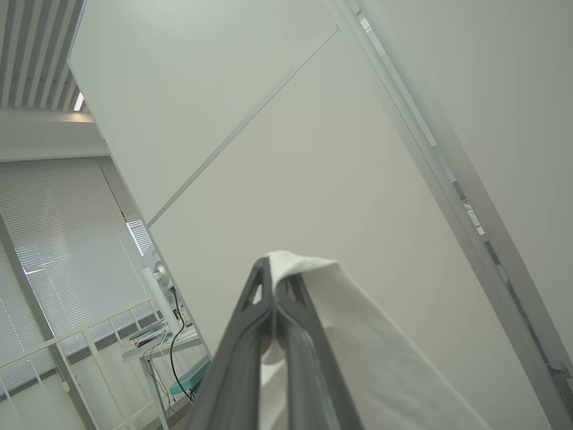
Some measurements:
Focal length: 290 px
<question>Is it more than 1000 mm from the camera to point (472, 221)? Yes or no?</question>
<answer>No.</answer>
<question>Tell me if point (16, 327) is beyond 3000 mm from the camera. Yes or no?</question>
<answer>No.</answer>
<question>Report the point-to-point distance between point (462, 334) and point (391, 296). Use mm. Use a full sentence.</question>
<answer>A string stretched from point (462, 334) to point (391, 296) would measure 142 mm.</answer>
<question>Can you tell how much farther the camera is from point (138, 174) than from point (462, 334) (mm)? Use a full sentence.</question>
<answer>With point (462, 334) set to zero depth, point (138, 174) sits at 419 mm.</answer>
